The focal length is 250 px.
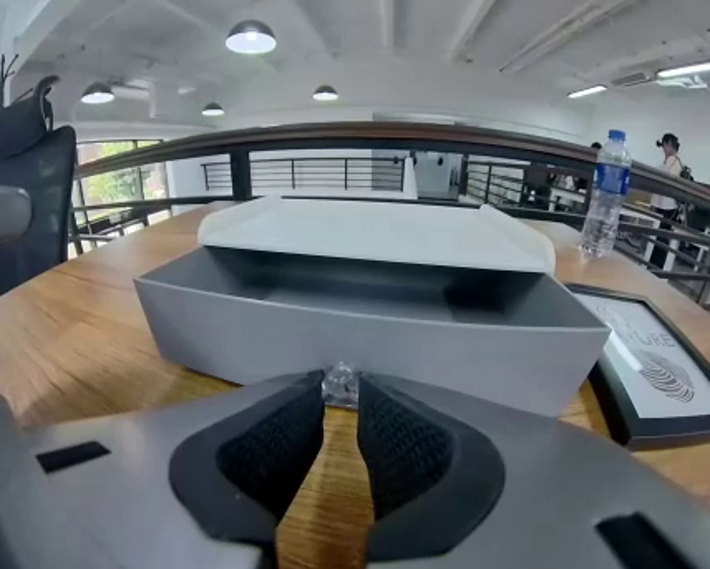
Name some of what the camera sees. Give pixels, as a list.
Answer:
- small clear knob [340, 384]

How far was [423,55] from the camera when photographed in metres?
3.928

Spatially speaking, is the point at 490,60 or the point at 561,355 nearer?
the point at 561,355

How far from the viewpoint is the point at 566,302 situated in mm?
127

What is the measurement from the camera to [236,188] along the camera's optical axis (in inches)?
30.20

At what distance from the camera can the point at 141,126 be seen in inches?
145.92

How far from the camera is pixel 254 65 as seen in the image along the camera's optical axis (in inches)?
167.55

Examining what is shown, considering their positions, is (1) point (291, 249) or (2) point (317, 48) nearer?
(1) point (291, 249)

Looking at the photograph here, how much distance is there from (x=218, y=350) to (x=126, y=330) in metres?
0.123

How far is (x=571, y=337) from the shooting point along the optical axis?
4.08 inches

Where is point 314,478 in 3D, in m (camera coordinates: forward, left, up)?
(0.100, 0.018, -0.089)

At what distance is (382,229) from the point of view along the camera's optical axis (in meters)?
0.185

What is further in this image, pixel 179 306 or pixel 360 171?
pixel 360 171

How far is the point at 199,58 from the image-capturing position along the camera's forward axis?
334.9 cm

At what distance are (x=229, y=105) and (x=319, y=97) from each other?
2.770 m

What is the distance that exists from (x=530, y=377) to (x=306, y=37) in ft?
19.827

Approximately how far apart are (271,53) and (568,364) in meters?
6.561

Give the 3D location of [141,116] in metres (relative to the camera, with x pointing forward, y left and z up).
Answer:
(3.343, 4.323, 3.247)
